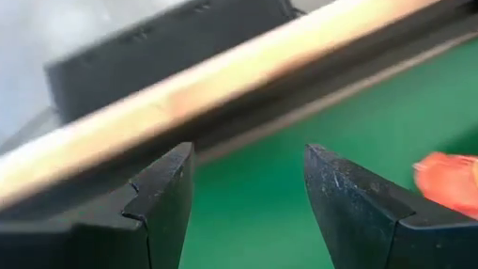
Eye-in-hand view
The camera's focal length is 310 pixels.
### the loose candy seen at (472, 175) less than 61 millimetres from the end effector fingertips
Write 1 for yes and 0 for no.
0

